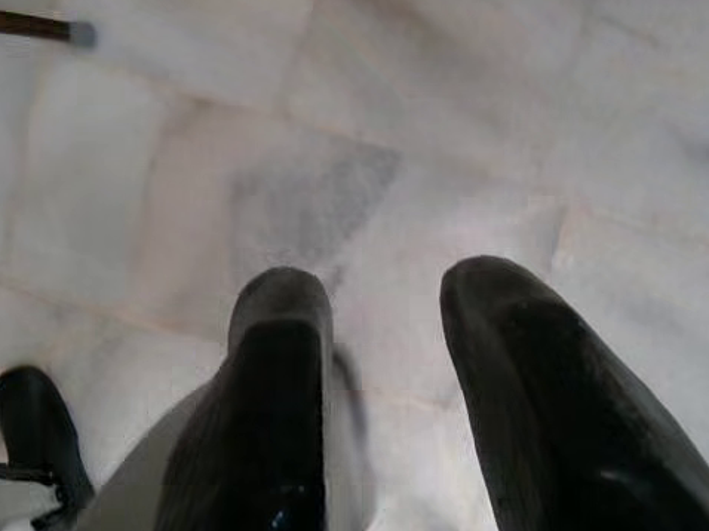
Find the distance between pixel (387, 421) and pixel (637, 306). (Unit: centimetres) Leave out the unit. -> 29.3
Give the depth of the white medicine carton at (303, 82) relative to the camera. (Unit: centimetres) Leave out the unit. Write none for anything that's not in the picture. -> none
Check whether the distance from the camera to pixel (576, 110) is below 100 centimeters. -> yep
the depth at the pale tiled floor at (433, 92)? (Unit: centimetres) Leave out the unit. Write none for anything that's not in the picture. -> 65.6
